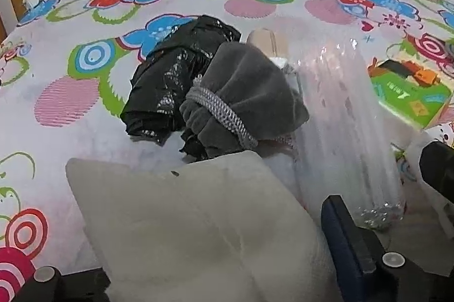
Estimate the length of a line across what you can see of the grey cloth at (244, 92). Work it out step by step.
Real span ≈ 5.2 cm
Edge pixels: (182, 115), (285, 78)
Apparent span = √((285 − 182)² + (115 − 78)²) = 109 px
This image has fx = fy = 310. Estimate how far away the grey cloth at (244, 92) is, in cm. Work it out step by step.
Distance = focal length × real span ÷ apparent span = 310 × 5.2 ÷ 109 = 14.8 cm
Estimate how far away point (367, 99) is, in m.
0.143
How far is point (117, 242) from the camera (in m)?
0.061
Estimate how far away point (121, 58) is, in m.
0.230
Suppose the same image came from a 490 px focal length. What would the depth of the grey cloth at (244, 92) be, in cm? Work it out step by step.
Distance = focal length × real span ÷ apparent span = 490 × 5.2 ÷ 109 = 23.4 cm
